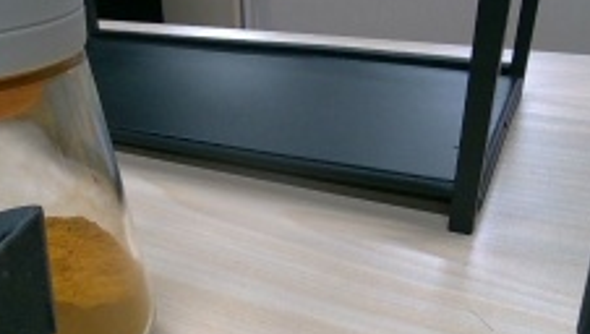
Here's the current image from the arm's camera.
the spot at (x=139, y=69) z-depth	48.3 cm
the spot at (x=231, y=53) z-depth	51.6 cm
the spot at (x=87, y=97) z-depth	16.0 cm
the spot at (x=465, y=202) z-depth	27.0 cm
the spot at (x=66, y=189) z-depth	15.3 cm
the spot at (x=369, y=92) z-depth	41.5 cm
